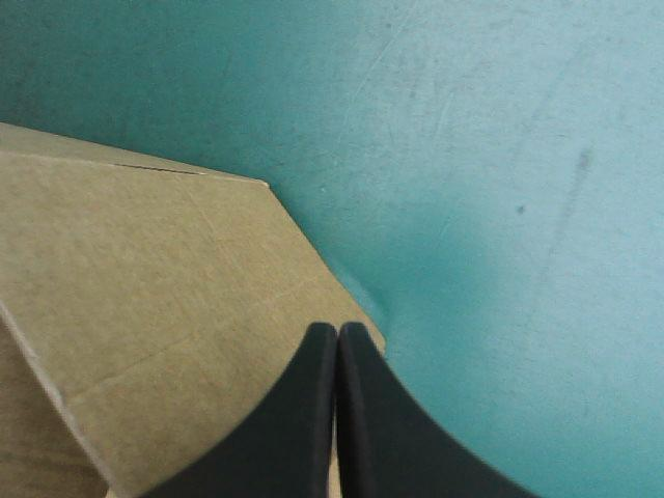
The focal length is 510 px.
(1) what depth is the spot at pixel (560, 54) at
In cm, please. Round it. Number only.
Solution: 25
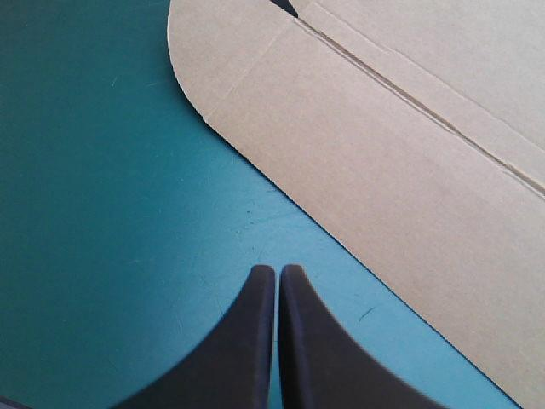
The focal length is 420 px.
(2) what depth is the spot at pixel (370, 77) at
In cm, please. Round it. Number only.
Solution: 32
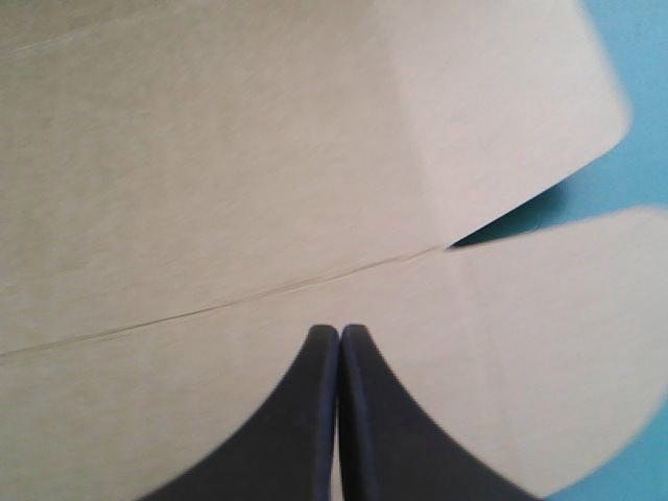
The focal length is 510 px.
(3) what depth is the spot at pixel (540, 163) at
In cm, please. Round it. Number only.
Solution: 27
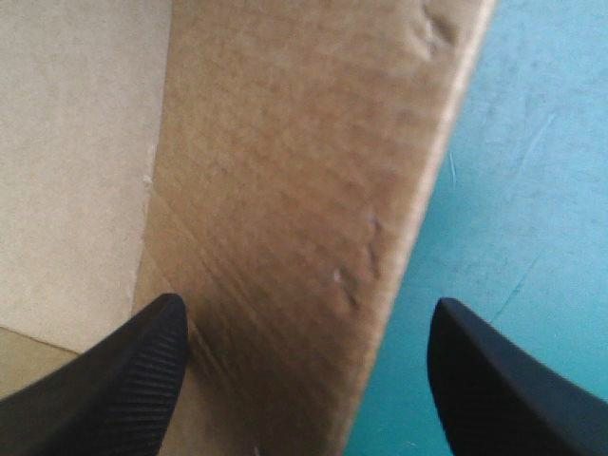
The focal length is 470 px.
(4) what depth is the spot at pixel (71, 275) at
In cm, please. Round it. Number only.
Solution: 20
